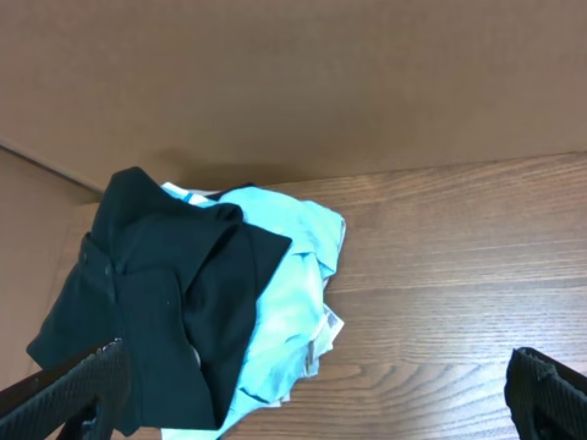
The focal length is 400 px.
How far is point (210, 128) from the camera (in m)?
0.445
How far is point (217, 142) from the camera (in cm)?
47.5
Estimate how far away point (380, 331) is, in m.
0.478
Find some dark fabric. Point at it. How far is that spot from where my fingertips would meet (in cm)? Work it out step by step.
Where the fingertips would meet: at (316, 361), depth: about 9.5 cm
Dark fabric: at (168, 279), depth: about 30.8 cm
Forward = object depth - fingertip depth = 30.8 - 9.5 = 21.3 cm
Right of the fingertips: about -11.8 cm
Down from the fingertips: about 1.2 cm
Distance = sqrt(forward^2 + right^2 + down^2) = sqrt(21.3^2 + (-11.8)^2 + 1.2^2) = 24.4 cm
